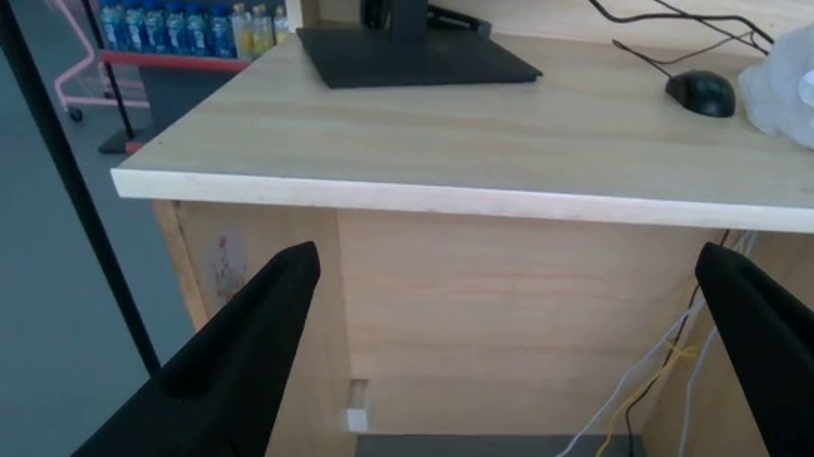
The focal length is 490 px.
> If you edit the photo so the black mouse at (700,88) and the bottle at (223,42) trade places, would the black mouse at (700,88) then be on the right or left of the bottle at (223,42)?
Left
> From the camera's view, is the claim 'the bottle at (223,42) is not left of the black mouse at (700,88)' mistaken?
Yes
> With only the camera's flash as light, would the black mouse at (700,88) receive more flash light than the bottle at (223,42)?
Yes
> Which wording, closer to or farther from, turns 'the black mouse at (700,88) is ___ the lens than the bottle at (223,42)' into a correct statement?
Closer to
